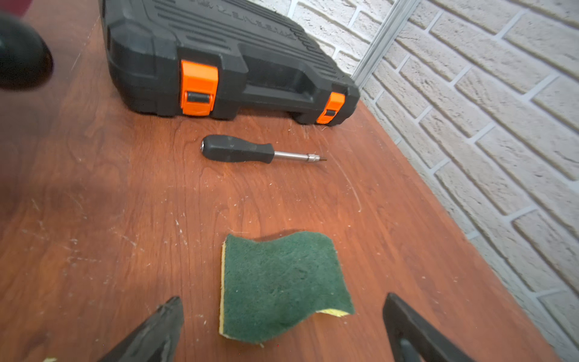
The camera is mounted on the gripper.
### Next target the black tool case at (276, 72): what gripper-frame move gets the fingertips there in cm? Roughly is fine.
Should be 1 centimeter left, 9 centimeters up and 27 centimeters forward.

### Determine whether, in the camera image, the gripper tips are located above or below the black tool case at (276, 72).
In the camera image, the gripper tips are below the black tool case at (276, 72).

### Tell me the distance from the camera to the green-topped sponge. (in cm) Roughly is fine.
That's 17 centimeters.

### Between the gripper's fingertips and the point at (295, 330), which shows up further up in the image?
In the image, the gripper's fingertips appear further up.

